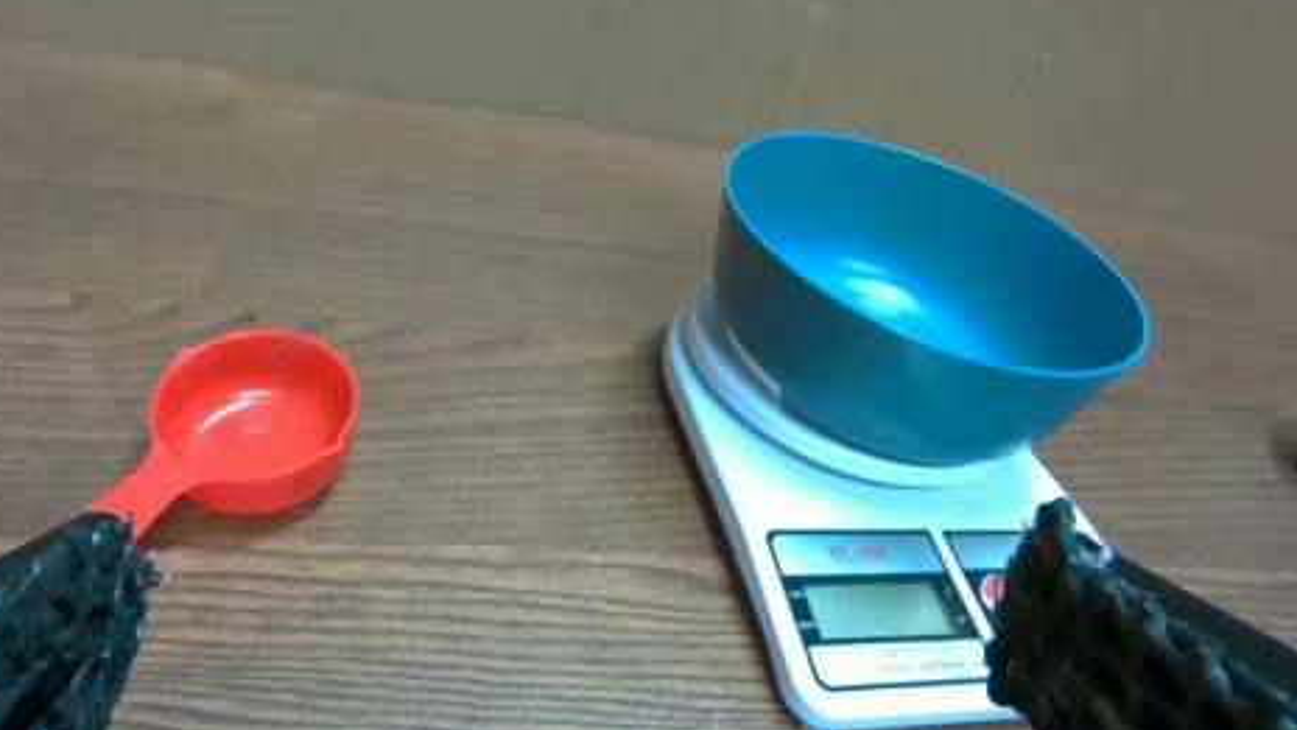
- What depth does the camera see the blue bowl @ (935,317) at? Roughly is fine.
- about 0.42 m
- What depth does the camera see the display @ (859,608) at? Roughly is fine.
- about 0.30 m
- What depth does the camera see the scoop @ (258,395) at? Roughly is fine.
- about 0.32 m
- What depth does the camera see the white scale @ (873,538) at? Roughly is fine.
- about 0.32 m
